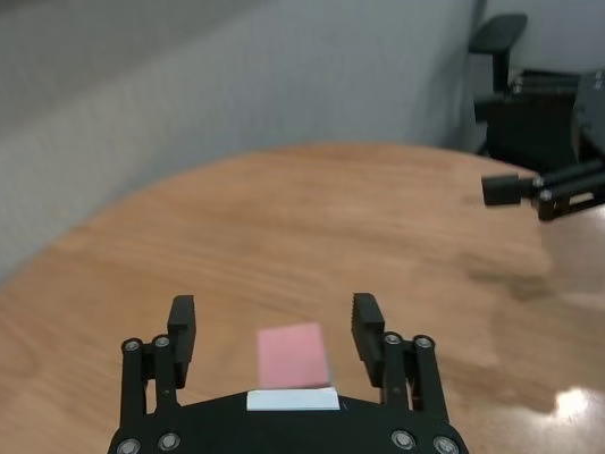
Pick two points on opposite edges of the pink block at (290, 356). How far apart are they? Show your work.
Physical span ≈ 2.9 cm
Opposite edges: (259, 358), (325, 354)
Apparent span = sqrt((325 - 259)^2 + (358 - 354)^2) = 66 px
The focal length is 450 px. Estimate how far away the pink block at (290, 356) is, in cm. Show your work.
Depth = focal length * physical span / apparent span = 450 * 2.9 / 66 = 19.8 cm
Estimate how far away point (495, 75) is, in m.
1.107
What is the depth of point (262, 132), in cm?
65.4
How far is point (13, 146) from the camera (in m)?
0.397
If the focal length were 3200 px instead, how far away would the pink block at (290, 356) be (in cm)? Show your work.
Depth = focal length * physical span / apparent span = 3200 * 2.9 / 66 = 140.6 cm
